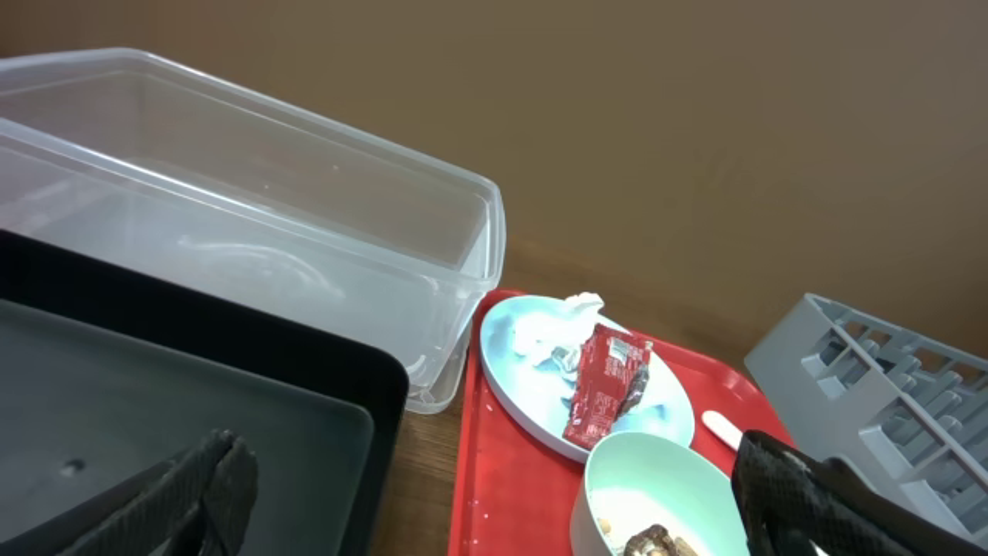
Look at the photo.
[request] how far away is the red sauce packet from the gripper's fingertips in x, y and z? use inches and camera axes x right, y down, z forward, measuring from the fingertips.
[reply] (3.7, 1.0, 11.9)
